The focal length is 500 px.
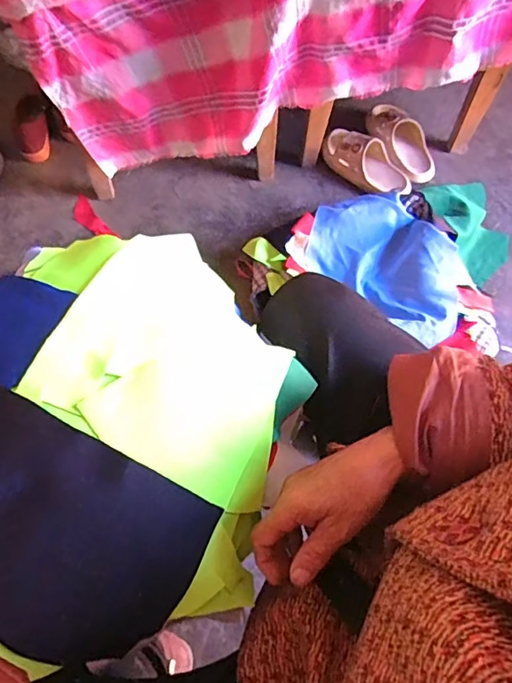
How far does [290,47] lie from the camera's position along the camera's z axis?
29.23 inches

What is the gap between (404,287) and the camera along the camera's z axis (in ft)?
3.054

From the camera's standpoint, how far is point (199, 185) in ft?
3.558

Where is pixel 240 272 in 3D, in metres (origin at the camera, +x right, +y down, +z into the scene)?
(-0.031, -0.139, 0.997)

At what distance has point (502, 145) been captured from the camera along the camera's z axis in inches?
45.44

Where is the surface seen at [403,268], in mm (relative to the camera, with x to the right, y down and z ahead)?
(279, -137, 943)

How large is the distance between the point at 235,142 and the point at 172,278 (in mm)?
504

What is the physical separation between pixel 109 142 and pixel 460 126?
75.6 cm

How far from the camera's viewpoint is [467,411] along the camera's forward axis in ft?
1.187

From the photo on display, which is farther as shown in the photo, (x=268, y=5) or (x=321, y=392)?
(x=268, y=5)

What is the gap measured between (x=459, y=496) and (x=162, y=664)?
51.8 centimetres

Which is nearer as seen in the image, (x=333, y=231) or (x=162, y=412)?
(x=162, y=412)

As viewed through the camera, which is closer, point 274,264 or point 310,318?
point 310,318

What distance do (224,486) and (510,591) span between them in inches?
8.82

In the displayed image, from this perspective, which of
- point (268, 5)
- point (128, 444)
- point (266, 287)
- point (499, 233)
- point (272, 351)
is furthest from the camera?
point (499, 233)

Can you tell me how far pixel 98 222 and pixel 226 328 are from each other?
0.707 m

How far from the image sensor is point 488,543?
25.5 cm

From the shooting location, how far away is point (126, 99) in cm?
83.9

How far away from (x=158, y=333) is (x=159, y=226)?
70.7cm

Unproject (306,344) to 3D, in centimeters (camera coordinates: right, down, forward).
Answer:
(4.8, 0.3, 47.5)

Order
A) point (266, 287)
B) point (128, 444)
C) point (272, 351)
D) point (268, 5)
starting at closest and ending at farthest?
point (128, 444) < point (272, 351) < point (268, 5) < point (266, 287)

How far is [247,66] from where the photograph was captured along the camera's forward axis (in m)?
0.758

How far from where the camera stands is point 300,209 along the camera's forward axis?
1.081 meters
